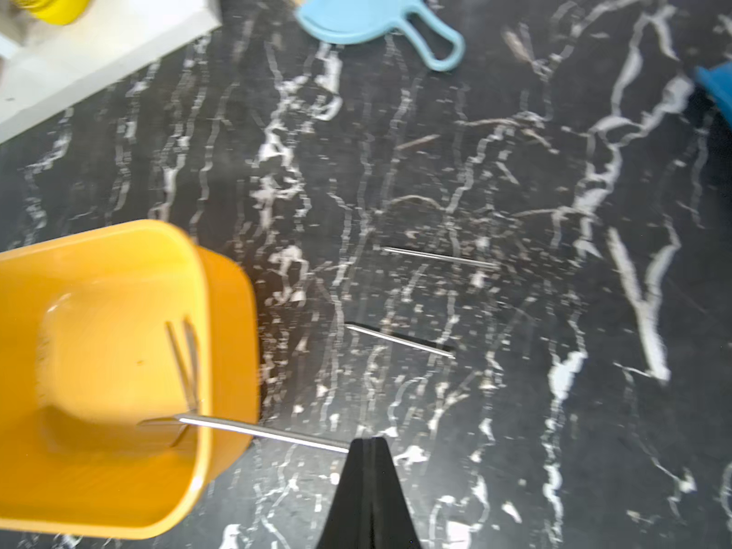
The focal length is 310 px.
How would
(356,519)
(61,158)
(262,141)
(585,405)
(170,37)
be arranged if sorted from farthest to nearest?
(61,158) > (170,37) > (262,141) > (585,405) > (356,519)

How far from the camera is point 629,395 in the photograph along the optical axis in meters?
0.166

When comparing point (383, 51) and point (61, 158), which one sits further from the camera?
point (61, 158)

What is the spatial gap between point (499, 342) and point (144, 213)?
31.0 centimetres

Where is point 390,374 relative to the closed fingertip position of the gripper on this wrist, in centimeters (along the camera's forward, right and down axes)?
(10.8, 1.4, 1.0)

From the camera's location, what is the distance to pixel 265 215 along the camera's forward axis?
24.2cm

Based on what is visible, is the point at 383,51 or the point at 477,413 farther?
the point at 383,51

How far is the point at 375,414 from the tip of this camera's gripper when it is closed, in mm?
113

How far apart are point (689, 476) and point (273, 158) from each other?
315 mm

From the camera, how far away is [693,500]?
15.3 cm

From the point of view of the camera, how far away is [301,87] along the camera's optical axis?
249 millimetres

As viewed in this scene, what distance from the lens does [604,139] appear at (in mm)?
184

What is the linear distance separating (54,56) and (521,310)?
1.587 feet

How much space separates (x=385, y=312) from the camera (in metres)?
0.208

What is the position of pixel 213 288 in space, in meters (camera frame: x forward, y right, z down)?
(0.181, -0.089, 0.008)

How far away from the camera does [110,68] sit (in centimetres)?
30.2

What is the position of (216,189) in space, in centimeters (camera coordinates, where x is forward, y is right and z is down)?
(26.0, -12.5, -6.6)

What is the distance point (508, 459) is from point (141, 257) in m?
0.286

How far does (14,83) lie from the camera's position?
327 millimetres

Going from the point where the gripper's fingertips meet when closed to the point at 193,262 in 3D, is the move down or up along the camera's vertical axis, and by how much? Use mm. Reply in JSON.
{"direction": "up", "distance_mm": 58}

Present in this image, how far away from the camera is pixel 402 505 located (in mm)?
66

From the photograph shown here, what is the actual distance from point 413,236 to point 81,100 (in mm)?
373

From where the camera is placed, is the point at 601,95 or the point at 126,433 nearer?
the point at 601,95

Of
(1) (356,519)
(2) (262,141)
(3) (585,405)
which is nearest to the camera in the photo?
(1) (356,519)

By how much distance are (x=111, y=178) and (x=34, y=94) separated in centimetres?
12.6

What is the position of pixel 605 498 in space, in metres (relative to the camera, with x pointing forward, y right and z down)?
(0.163, 0.129, 0.113)

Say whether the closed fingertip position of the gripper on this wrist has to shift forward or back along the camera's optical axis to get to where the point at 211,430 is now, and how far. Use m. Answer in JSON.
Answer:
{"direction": "forward", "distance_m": 0.069}
